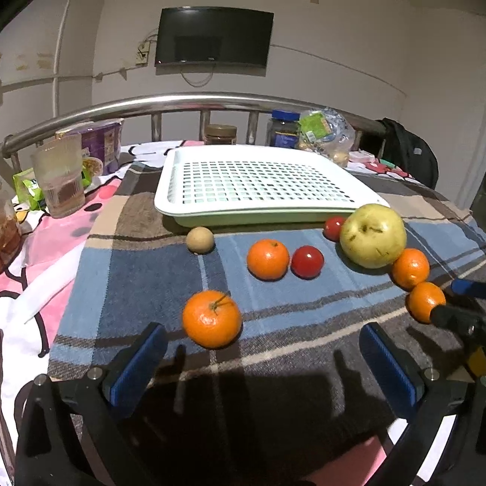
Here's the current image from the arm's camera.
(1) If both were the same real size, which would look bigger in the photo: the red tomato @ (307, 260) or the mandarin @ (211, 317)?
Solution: The mandarin.
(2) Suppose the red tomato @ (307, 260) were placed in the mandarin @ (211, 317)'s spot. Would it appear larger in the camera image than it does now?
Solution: Yes.
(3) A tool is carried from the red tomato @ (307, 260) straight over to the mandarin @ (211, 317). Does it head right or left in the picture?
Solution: Left.
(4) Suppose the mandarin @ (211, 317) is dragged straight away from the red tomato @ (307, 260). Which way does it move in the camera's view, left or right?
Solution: Left.
